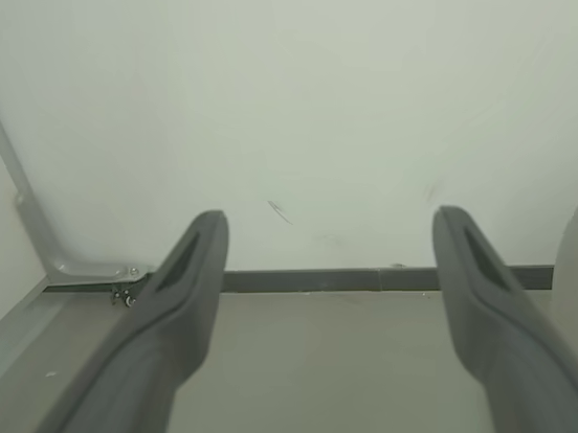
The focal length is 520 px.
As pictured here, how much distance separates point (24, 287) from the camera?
968mm

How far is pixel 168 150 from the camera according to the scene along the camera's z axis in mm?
882

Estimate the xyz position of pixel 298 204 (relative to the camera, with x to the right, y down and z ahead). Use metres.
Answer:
(0.018, -0.020, 0.869)

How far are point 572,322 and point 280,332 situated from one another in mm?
522

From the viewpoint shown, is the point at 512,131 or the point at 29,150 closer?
the point at 512,131

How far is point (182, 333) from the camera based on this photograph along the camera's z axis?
85 millimetres

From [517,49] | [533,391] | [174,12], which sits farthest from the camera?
[174,12]

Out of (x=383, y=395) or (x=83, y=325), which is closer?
(x=383, y=395)

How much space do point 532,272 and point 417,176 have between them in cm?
24.5

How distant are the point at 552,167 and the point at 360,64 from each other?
1.017 ft

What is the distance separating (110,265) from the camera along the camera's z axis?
3.404 feet

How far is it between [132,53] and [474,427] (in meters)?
0.73

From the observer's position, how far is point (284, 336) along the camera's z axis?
0.87 meters

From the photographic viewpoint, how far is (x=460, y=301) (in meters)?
0.09

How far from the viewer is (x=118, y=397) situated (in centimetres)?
7.1

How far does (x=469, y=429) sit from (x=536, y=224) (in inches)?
12.93

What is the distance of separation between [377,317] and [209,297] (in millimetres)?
806

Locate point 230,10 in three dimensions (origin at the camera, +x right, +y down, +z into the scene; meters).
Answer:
(-0.080, -0.288, 0.745)

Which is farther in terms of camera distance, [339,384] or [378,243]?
[378,243]

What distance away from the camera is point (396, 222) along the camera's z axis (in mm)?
837

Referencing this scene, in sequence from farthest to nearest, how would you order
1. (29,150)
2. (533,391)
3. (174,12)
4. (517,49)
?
(29,150) → (174,12) → (517,49) → (533,391)

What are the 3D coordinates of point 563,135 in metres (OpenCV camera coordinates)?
(0.378, -0.111, 0.704)

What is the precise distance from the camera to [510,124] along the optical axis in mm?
716
